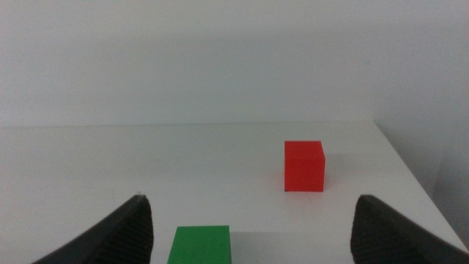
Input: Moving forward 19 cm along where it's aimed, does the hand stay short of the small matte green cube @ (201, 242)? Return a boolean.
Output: False
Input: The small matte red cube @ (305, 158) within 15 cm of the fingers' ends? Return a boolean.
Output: False
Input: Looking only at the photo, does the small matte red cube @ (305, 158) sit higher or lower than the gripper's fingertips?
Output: In the photo, the small matte red cube @ (305, 158) appears higher than the gripper's fingertips.
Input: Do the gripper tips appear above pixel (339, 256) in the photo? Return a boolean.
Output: True.
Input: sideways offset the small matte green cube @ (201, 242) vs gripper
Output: About 3.7 cm left.
